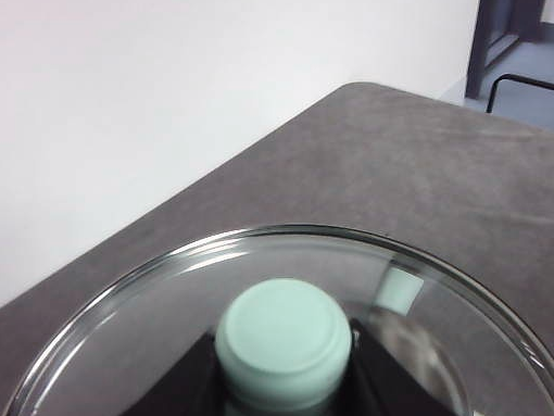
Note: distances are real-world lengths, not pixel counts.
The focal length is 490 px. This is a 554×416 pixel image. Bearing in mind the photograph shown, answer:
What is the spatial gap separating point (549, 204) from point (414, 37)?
0.590 m

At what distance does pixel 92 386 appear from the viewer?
6.16 inches

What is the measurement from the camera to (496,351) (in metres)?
0.158

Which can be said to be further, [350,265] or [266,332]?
[350,265]

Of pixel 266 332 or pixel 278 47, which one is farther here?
pixel 278 47

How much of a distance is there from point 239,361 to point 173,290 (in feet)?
0.282

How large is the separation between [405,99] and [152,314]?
31.75 inches

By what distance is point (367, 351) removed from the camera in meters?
0.100

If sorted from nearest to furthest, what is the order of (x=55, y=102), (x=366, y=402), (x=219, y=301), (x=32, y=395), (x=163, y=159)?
(x=366, y=402), (x=32, y=395), (x=219, y=301), (x=55, y=102), (x=163, y=159)

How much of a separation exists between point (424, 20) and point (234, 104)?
0.602 meters

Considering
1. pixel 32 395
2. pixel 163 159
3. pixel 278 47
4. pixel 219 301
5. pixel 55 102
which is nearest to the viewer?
pixel 32 395

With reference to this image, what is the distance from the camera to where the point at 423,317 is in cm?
17.5

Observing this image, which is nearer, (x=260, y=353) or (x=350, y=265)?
(x=260, y=353)

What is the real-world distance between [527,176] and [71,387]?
2.289 feet

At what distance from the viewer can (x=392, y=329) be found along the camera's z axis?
0.567ft

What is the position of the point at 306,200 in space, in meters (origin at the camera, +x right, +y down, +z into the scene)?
(0.042, -0.011, 0.686)

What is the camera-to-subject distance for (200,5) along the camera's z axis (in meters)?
0.625

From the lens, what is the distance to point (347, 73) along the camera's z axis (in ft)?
3.098

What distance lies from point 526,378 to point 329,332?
82 millimetres

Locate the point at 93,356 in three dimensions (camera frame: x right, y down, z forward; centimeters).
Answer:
(-6.0, 4.9, 16.2)

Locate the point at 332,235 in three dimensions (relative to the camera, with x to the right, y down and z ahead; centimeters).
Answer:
(2.2, 1.1, 19.4)

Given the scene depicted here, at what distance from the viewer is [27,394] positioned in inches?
5.80

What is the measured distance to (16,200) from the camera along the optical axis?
53.4cm
